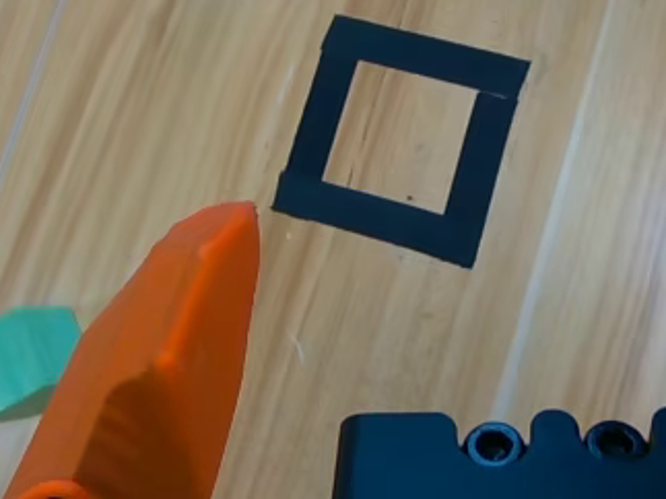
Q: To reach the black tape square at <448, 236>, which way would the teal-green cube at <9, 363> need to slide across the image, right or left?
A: right
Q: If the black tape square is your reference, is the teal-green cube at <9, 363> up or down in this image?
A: down
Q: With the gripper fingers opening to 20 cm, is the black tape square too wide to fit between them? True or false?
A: false
